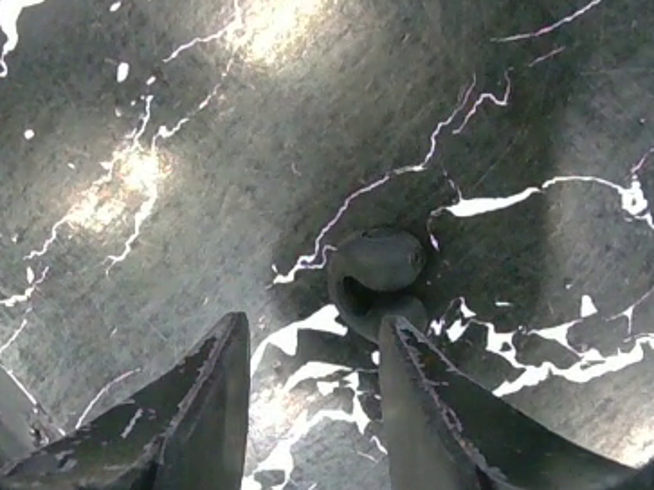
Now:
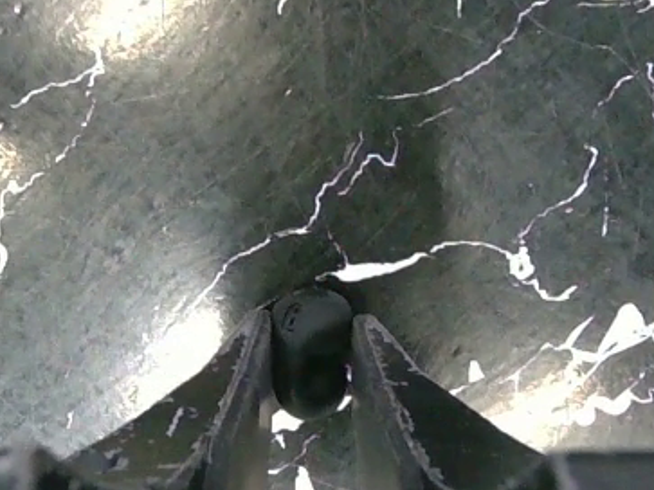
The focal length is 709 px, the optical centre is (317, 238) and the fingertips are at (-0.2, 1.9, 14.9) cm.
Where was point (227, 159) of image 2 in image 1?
[350, 102]
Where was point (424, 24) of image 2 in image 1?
out of view
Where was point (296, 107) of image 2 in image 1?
[413, 51]
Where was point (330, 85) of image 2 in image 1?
[445, 30]
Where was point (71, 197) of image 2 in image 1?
[212, 139]
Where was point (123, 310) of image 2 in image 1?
[255, 243]
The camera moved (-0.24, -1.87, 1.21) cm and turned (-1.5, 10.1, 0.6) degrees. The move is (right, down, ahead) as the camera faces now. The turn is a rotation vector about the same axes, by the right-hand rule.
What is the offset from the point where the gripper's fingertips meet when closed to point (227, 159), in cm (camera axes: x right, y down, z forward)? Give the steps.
In image 1: (350, 102)
Lens distortion: small
Corrected for the turn = (350, 102) rotated by (1.5, -10.1, -0.6) degrees = (223, 82)
Disparity in y = 82 - 159 = -77 px
Pixels from centre = 82 - 238 = -156 px
Depth = (focal length · move down - pixels from centre · move ahead) / disparity = (709 · (-1.87) - (-156) · 1.21) / (-77) = (-1325.83 - (-188.76)) / (-77) = -1137.07 / (-77) = 14.8 cm
Right of the camera = (x - centre x) · depth / focal length = (227 - 317) · 14.8 / 709 = -1.9 cm
Down from the camera = (y - centre y) · depth / focal length = (159 - 238) · 14.8 / 709 = -1.6 cm
From the fingertips = (right, down, depth) - fingertips = (-1.9, -1.6, 14.8) - (-0.2, 1.9, 14.9) = (-1.7, -3.5, -0.1) cm
Between the fingers? no
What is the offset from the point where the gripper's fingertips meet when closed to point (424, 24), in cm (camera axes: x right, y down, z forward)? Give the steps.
In image 1: out of view, so can't triangulate
Estimated depth ≈ 14.0 cm
Right of the camera = (x - centre x) · depth / focal length = (424 - 317) · 14.0 / 709 = 2.1 cm
Down from the camera = (y - centre y) · depth / focal length = (24 - 238) · 14.0 / 709 = -4.2 cm
From the fingertips = (right, down, depth) - fingertips = (2.1, -4.2, 14.0) - (-0.2, 1.9, 14.9) = (2.3, -6.1, -0.9) cm
Between the fingers? no
